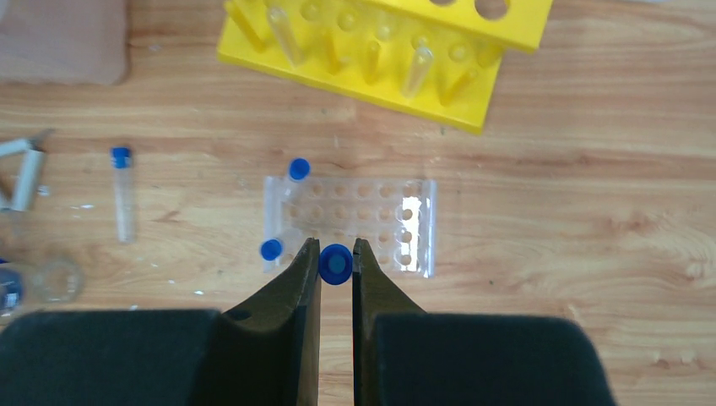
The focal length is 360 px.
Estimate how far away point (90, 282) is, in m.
0.318
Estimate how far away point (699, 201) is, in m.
0.306
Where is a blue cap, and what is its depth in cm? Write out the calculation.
Location: (336, 258)
Edges: (335, 244), (335, 284)
Size in pixels = 284 − 244 = 40 px
Actual size ≈ 1.4 cm
Distance = focal length × actual size ÷ size in pixels = 360 × 1.4 ÷ 40 = 12.6 cm
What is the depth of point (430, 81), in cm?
29.8
